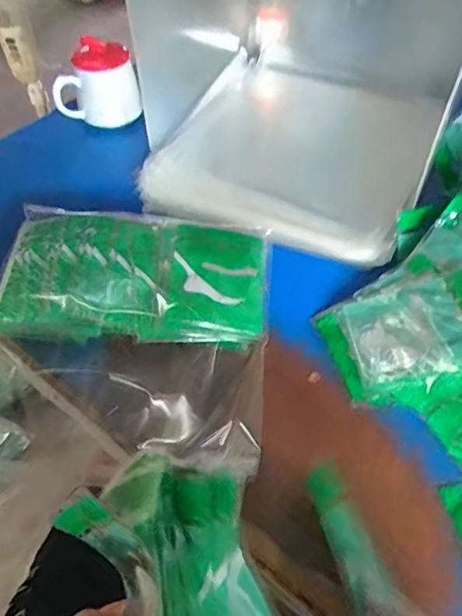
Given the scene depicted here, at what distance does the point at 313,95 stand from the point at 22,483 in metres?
1.035

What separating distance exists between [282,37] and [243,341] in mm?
521

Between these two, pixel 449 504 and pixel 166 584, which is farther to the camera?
pixel 449 504

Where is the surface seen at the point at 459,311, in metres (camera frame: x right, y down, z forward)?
(0.218, 0.003, 0.470)

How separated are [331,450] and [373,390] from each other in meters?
0.072

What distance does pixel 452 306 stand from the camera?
1.558ft

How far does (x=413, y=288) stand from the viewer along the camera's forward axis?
50.0cm

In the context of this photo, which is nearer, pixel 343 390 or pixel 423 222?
pixel 343 390

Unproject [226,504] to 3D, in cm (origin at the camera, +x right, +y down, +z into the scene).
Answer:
(-0.3, 12.0, 30.0)

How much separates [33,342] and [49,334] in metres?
0.023

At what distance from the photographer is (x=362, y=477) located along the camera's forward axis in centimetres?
42.1

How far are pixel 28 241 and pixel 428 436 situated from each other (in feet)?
1.447

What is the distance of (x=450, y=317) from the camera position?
1.543 ft

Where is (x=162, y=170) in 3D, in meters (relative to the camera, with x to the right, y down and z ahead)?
(-0.090, -0.182, 0.652)

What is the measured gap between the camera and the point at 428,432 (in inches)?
17.25

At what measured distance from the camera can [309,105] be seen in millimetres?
807

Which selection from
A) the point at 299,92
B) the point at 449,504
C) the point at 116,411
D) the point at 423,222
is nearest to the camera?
the point at 449,504

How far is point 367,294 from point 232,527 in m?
0.304

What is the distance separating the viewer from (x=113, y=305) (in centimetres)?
48.4

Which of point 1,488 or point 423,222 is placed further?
point 1,488

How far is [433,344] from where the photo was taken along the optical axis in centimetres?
46.4

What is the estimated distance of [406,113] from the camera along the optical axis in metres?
0.738

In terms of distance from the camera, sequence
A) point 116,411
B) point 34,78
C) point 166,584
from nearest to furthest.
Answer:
1. point 166,584
2. point 116,411
3. point 34,78
